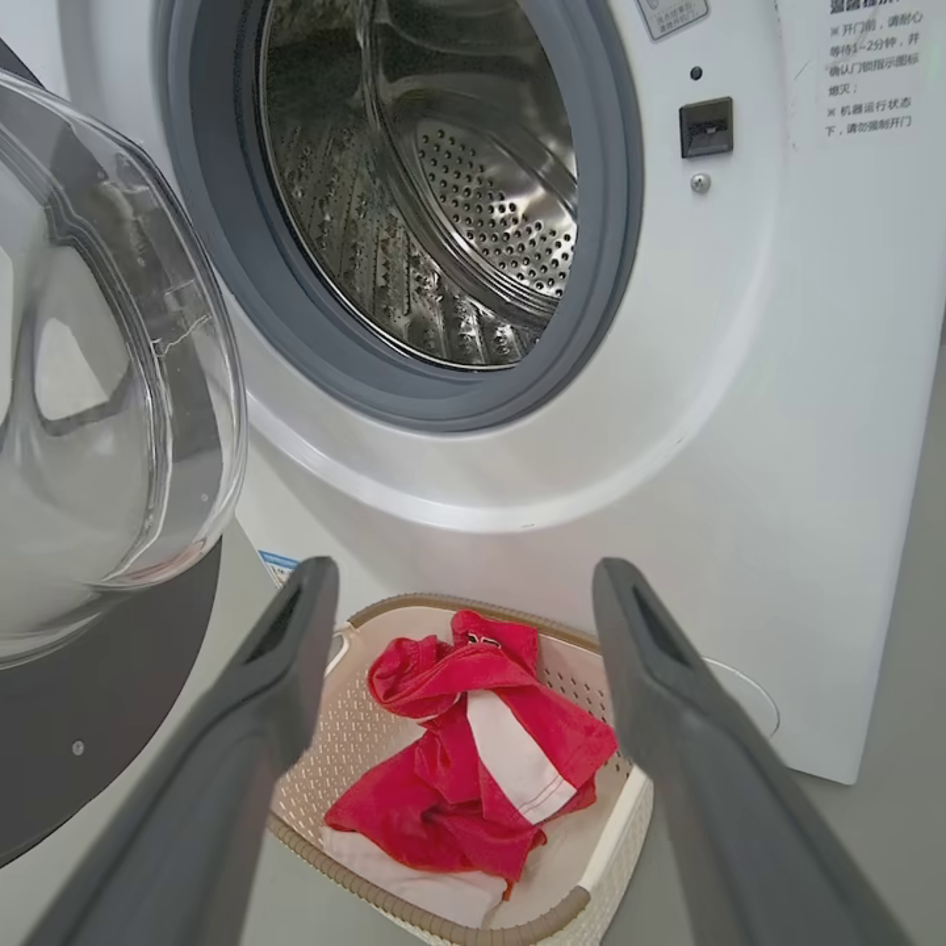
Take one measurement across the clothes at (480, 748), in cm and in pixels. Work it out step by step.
Actual size ≈ 18.4 cm
Endpoints: (441, 874), (520, 623)
Size in the image = sqrt((520 - 441)^2 + (874 - 623)^2) = 263 px
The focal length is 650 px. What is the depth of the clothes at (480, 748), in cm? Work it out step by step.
Distance = focal length * actual size / size in the image = 650 * 18.4 / 263 = 45.5 cm
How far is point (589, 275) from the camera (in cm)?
34.3
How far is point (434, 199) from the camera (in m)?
0.72
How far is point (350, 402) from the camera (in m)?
0.51
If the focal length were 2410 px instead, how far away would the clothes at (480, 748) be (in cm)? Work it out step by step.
Distance = focal length * actual size / size in the image = 2410 * 18.4 / 263 = 168.6 cm
